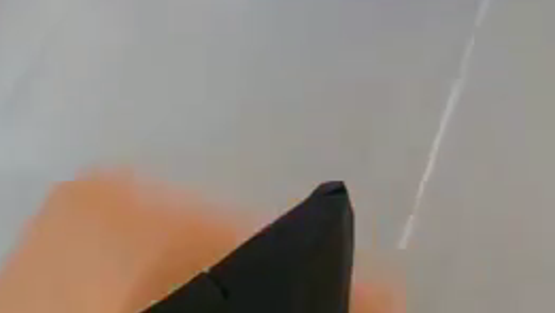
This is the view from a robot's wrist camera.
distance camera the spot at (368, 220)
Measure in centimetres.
Close to 29.3 cm.
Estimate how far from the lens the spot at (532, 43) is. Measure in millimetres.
301 mm or so.
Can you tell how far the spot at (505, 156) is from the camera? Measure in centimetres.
28.7 cm, roughly.
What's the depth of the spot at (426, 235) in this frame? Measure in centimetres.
28.5 cm, roughly.
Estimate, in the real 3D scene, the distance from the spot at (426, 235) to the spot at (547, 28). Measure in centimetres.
approx 11.2 cm
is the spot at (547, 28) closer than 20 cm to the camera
no
